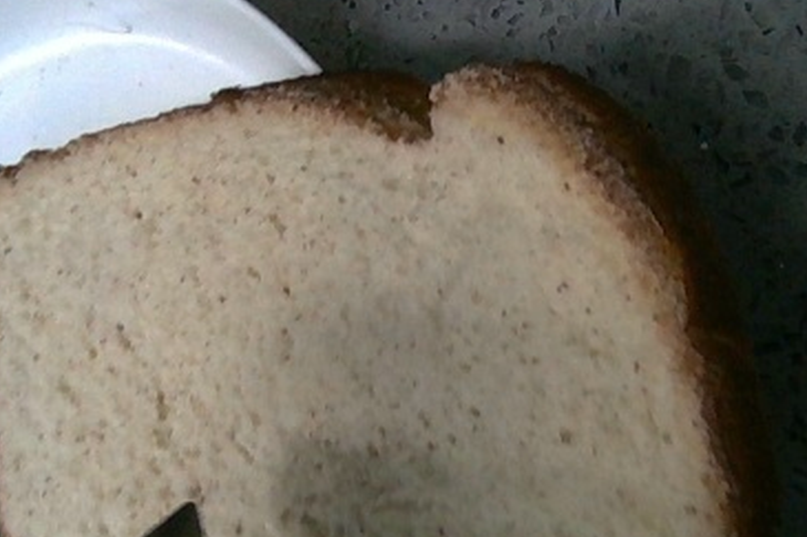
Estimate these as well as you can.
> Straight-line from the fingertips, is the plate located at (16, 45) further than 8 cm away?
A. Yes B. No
A.
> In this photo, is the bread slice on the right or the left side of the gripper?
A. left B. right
A.
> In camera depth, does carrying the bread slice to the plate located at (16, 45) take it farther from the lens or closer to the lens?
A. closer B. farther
B.
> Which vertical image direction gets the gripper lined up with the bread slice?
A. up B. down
A.
